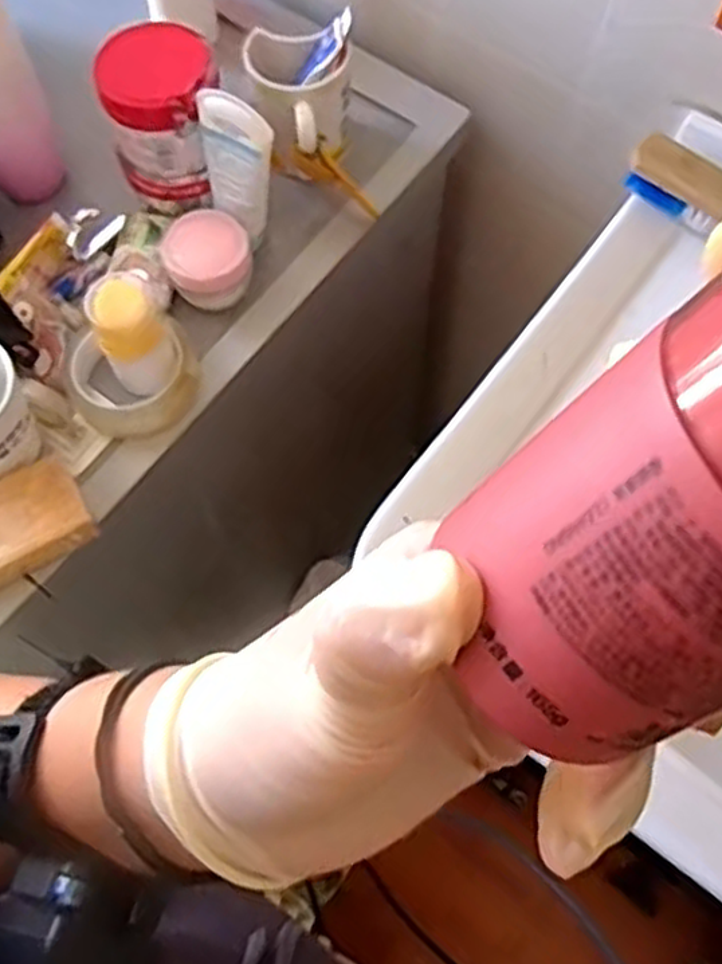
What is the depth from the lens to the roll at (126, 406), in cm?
65.7
